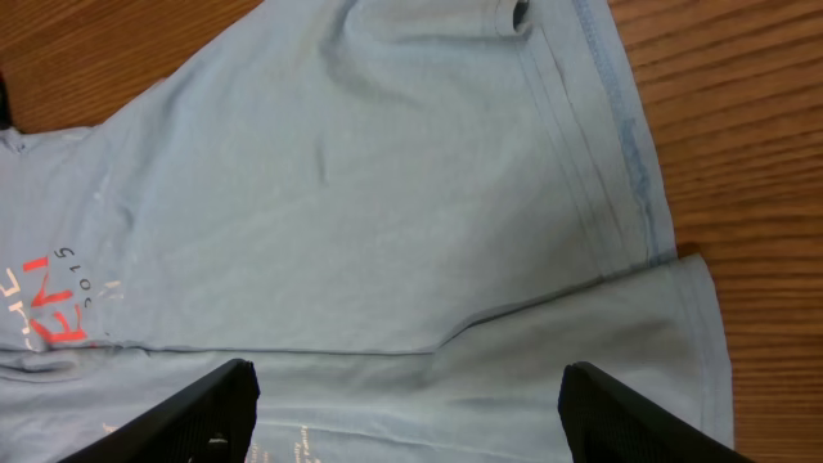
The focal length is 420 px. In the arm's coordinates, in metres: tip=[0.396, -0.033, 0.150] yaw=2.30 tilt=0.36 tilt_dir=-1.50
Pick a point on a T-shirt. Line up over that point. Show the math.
T-shirt: pixel (378, 178)
Where the gripper would land: (488, 235)
Offset right in the picture ≈ -0.068 m
Offset up in the picture ≈ 0.032 m
Picture right, in the arm's axes = (cos(yaw), sin(yaw)) = (cos(2.30), sin(2.30)) = (-0.666, 0.746)
Picture up, in the arm's axes = (-sin(yaw), cos(yaw)) = (-0.746, -0.666)
Move = offset right · picture right + offset up · picture up = -0.068 · (-0.666, 0.746) + 0.032 · (-0.746, -0.666) = (0.021, -0.072) m
Target = tip + move = (0.396, -0.033) + (0.021, -0.072) = (0.417, -0.105) m
Distance to move = √(0.021² + (-0.072)²) = 0.075 m
Lined up before the move (within 0.02 m)? 0.075 ≥ 0.02, so no
